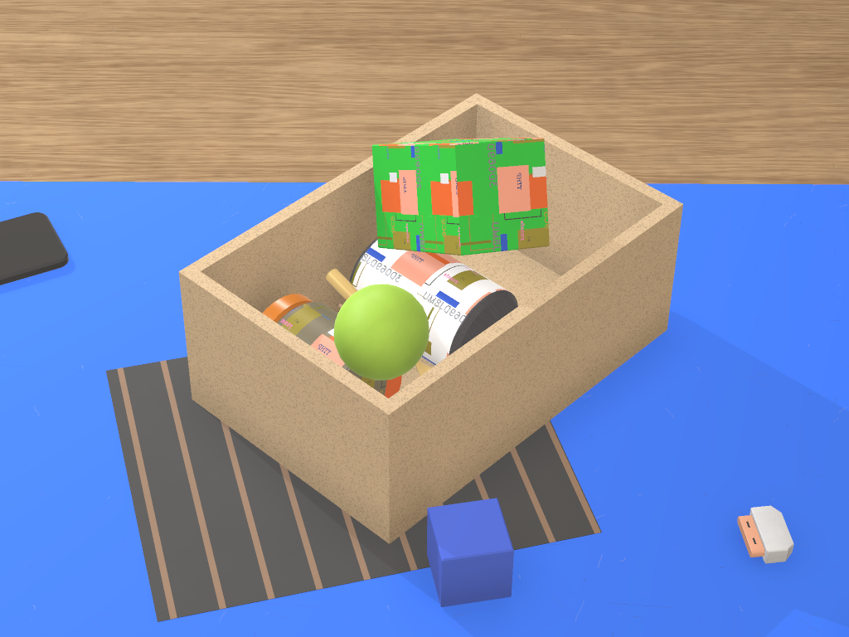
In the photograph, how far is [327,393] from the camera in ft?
3.848

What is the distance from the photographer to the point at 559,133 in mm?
2613

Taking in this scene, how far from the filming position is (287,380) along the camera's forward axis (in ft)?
3.942

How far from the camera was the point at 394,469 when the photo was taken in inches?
46.01

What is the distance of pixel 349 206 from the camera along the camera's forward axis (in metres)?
1.328

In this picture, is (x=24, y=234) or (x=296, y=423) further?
(x=24, y=234)

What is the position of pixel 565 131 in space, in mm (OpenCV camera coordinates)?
(202, -269, 2618)

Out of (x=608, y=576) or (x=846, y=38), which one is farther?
(x=846, y=38)

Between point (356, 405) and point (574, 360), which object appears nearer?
point (356, 405)

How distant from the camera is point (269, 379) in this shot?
121.8 cm

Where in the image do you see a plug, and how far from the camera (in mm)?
[766,534], 1204 mm

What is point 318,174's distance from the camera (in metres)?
2.535

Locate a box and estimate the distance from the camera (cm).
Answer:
[461,195], 121.9 cm

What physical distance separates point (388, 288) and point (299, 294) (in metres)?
0.152

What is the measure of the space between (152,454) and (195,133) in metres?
1.389

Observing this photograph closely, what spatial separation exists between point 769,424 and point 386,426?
1.032ft

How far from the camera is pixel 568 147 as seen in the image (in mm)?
1347

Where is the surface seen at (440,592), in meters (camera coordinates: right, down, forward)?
(0.010, 0.175, 1.162)

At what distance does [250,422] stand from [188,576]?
129 millimetres
